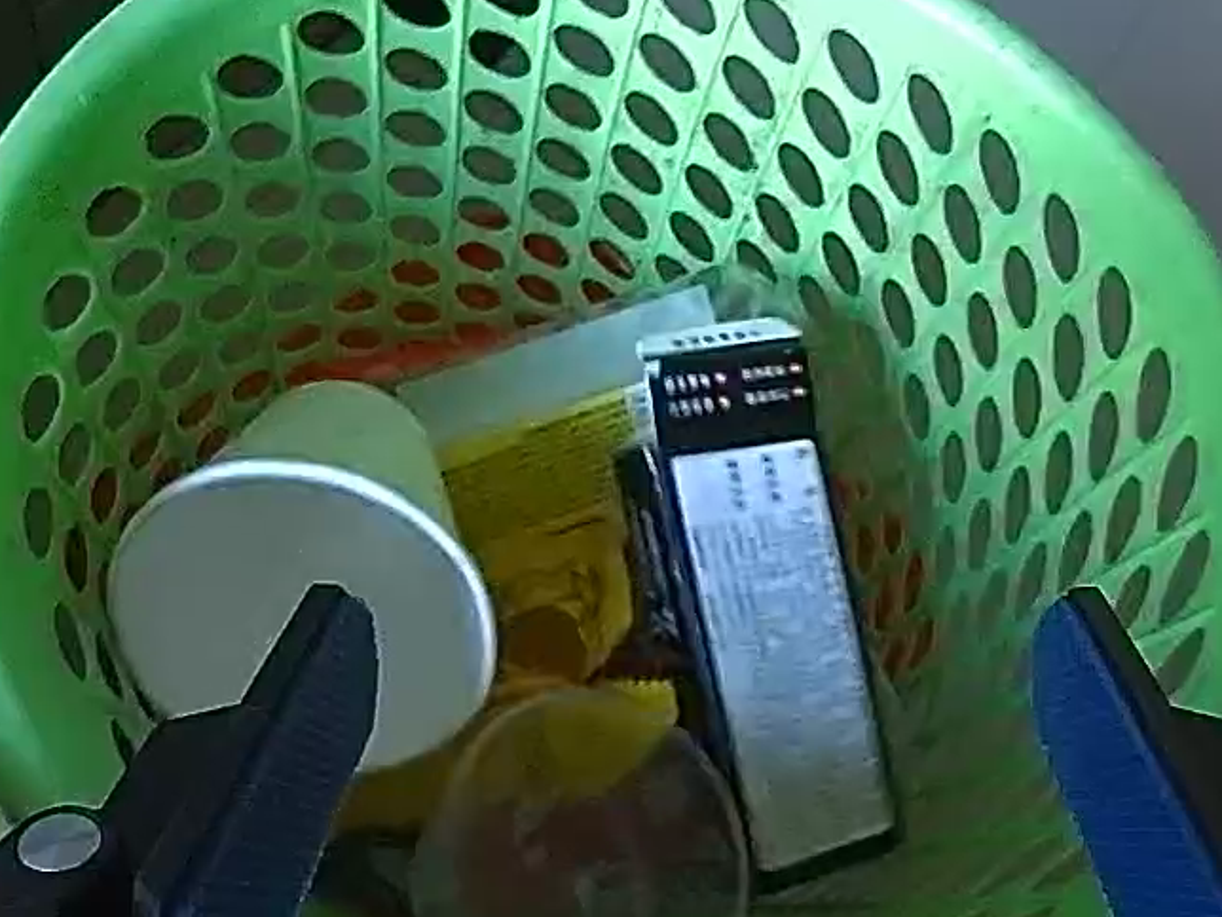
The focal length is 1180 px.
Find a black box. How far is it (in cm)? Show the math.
Position in the image: (775, 600)
Edge pixels: (704, 337), (814, 877)
Span in pixels = √((814 - 704)² + (877 - 337)²) = 551 px
True span ≈ 12.9 cm
Depth = focal length · true span / span in pixels = 1180 · 12.9 / 551 = 27.6 cm
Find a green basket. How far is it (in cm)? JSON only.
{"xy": [619, 31], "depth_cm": 30.2}
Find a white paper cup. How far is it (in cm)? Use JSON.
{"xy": [315, 543], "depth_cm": 20.8}
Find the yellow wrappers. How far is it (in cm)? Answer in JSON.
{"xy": [562, 486], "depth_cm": 29.8}
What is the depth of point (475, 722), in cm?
22.5
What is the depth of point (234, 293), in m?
0.281
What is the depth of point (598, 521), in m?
0.297
